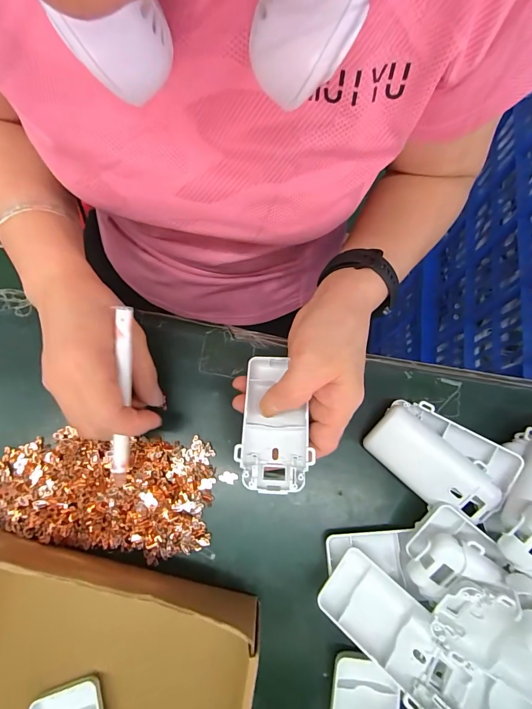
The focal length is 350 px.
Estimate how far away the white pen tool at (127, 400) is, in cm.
23.7
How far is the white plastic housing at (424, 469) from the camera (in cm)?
26.3
